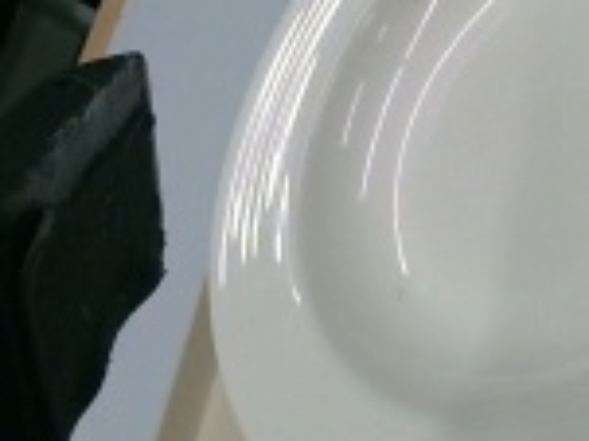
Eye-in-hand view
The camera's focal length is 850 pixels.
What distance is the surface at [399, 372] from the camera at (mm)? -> Approximately 207mm
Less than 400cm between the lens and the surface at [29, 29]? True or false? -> True
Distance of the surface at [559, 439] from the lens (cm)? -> Approximately 15.6cm
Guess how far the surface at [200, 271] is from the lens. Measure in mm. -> Approximately 337mm
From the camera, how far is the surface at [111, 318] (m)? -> Approximately 0.099m
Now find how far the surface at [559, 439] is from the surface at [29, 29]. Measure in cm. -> Approximately 192.5cm
